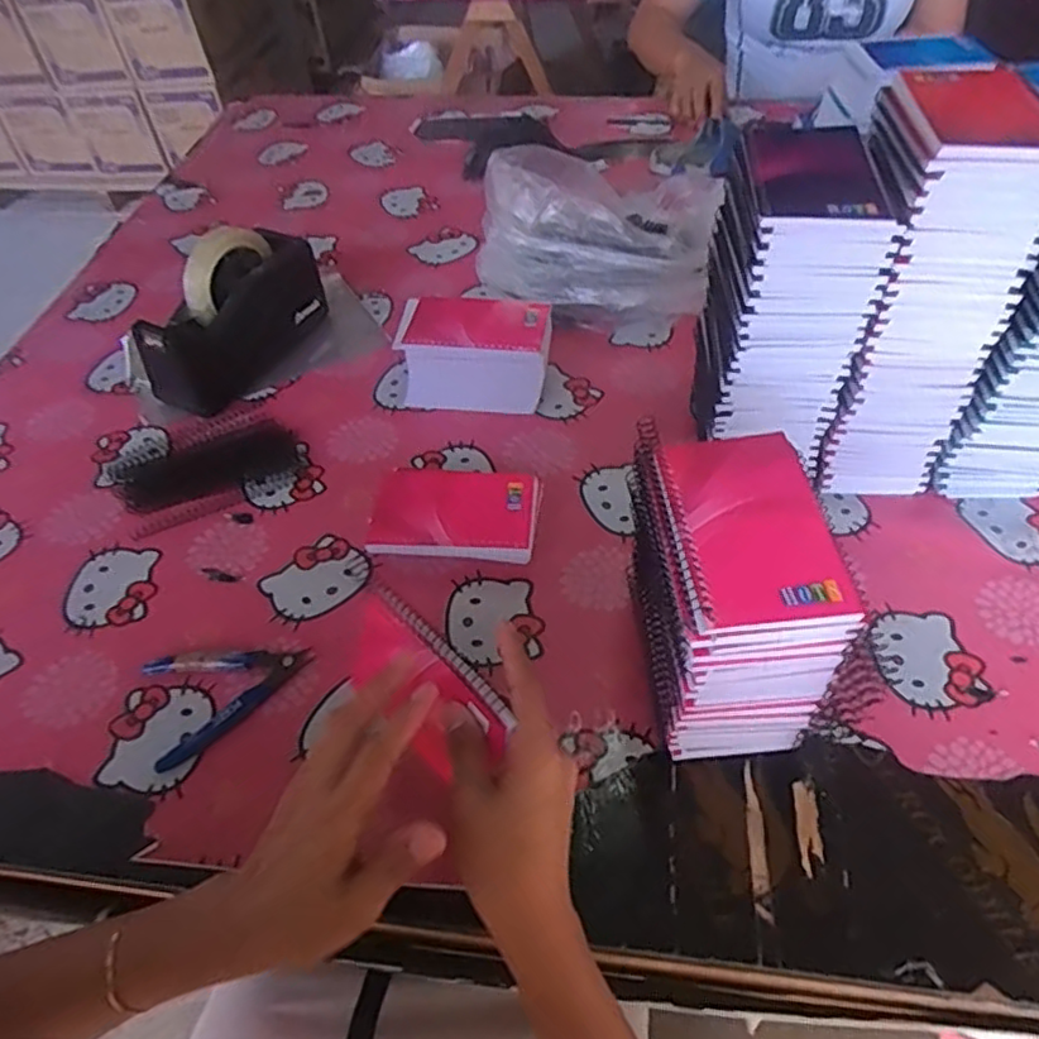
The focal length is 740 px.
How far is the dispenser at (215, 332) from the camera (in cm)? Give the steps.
Opposite edges: (296, 236), (166, 407)
Physical size ≈ 21.6 cm
Size in pixels = √((296 - 166)² + (407 - 236)²) = 215 px
Distance from the camera = focal length · physical size / size in pixels = 740 · 21.6 / 215 = 74.3 cm
